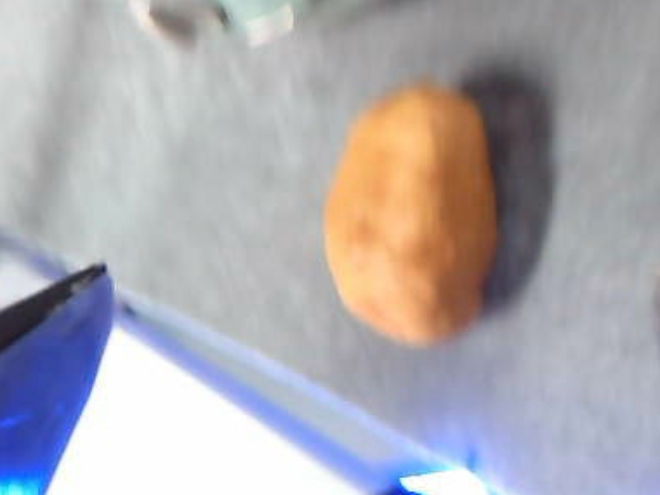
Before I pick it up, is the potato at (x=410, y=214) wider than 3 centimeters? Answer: yes
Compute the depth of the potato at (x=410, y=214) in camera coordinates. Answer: About 27 centimeters.
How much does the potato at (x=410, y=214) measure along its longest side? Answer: Somewhere around 9 centimeters.
